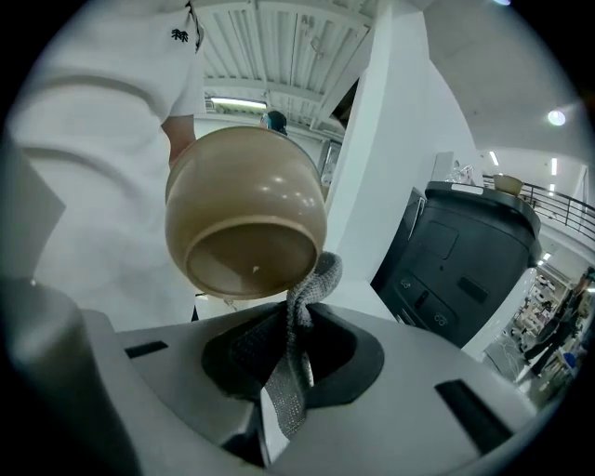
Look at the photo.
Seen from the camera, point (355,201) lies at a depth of 46.8 cm.
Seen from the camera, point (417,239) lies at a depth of 55.1 cm.
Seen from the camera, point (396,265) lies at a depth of 64.8 cm.
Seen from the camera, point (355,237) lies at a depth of 52.0 cm.
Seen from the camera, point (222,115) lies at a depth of 245.2 cm.
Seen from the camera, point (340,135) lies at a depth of 277.5 cm.
